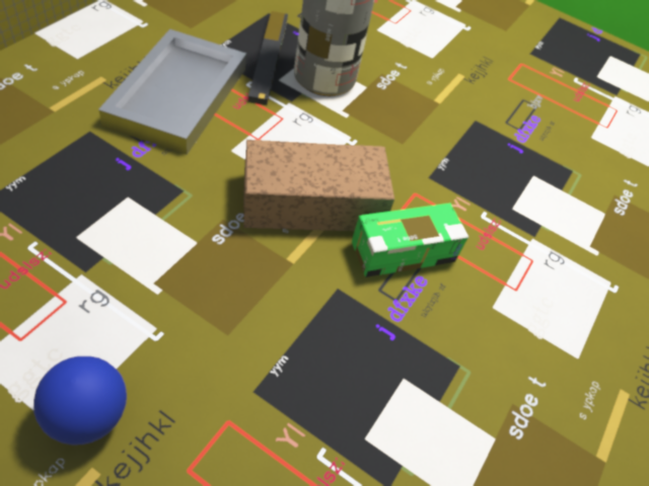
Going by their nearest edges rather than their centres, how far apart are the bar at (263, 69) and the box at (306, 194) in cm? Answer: Roughly 7.7 centimeters.
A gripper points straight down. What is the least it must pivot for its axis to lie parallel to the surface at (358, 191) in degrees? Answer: Roughly 88 degrees.
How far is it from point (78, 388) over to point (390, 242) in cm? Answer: Roughly 19.6 centimeters.
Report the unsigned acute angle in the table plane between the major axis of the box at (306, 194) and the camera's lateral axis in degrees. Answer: Roughly 4 degrees.
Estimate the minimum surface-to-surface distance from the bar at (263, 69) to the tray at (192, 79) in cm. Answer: Roughly 0.9 centimeters.
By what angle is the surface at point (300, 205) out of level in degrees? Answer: Roughly 90 degrees.
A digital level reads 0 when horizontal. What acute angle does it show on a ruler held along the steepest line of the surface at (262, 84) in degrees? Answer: Roughly 0 degrees.
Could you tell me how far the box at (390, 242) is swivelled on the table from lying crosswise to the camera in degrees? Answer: Roughly 17 degrees.
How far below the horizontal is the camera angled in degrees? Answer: Roughly 52 degrees.
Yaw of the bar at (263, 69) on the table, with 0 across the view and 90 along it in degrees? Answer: Roughly 85 degrees.
